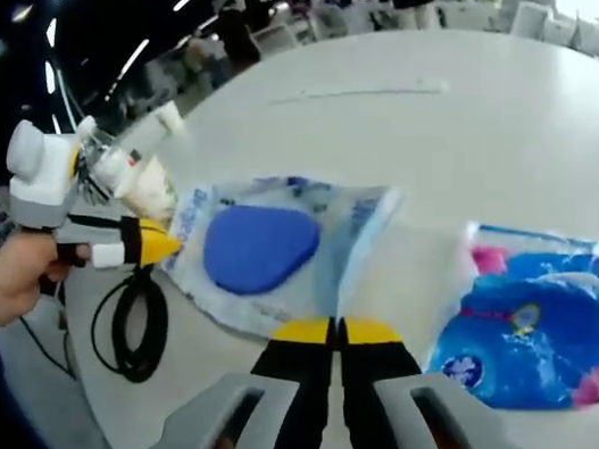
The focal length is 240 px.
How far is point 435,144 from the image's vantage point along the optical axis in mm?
186

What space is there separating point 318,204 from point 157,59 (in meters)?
5.512

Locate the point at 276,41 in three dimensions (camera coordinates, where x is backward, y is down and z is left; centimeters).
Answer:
(-207.7, -198.2, 32.9)

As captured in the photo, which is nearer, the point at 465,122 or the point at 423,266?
the point at 423,266

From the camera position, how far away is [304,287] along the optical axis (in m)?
0.148

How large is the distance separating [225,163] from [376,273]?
0.254 m

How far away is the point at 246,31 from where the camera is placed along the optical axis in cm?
233.6

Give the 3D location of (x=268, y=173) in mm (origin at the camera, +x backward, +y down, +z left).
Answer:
(-253, -54, 34)

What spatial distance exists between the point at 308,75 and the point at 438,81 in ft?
0.937

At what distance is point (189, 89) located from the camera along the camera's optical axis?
3.961 m

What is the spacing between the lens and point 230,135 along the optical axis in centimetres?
37.3

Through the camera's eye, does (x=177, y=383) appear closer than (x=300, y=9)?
Yes

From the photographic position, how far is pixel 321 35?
254.8 centimetres

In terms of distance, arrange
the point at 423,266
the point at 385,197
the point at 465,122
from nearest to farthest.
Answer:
the point at 423,266, the point at 385,197, the point at 465,122

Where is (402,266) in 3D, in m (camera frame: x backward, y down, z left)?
(-0.135, 0.026, -0.062)

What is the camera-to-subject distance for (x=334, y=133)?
0.835ft

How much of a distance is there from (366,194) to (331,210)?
2.8 centimetres

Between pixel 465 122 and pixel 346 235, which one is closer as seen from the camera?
pixel 346 235

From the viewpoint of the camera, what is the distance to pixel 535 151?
132 millimetres

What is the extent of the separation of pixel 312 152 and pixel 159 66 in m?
5.403

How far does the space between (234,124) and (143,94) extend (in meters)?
5.255

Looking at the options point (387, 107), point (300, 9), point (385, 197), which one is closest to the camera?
point (385, 197)

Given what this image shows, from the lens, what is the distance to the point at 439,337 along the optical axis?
9.5 cm
